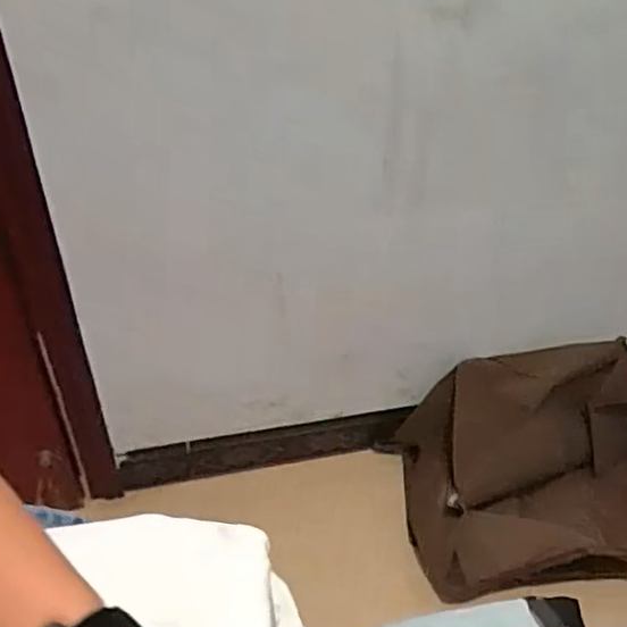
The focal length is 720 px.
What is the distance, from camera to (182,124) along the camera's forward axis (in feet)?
4.018

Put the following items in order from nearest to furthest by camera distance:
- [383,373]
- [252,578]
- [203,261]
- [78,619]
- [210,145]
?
[78,619]
[252,578]
[210,145]
[203,261]
[383,373]

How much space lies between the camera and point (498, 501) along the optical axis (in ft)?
4.869

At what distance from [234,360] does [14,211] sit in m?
0.468

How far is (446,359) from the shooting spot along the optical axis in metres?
1.579

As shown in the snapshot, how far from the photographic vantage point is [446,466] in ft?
4.937

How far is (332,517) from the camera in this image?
149.4 centimetres

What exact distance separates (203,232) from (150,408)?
16.08 inches

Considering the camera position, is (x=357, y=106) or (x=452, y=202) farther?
(x=452, y=202)

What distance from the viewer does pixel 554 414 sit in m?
1.501

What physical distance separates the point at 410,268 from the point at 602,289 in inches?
26.71

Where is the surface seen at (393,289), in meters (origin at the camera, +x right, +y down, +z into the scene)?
(0.159, -0.046, 1.418)

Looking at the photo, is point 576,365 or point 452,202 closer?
point 452,202

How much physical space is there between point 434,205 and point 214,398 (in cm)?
62.8

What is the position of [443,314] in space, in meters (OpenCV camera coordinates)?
(0.277, 0.002, 1.520)

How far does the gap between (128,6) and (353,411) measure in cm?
89.1

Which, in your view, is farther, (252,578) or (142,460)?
(142,460)

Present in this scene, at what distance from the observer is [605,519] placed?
1387 millimetres

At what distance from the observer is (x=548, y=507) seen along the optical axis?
1444mm

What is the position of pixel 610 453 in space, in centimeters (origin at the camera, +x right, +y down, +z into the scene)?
(63.4, 29.7, 144.4)

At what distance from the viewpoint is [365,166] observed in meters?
1.197

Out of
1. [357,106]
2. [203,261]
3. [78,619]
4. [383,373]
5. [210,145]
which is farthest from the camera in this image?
[383,373]

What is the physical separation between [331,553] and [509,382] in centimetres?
53.4
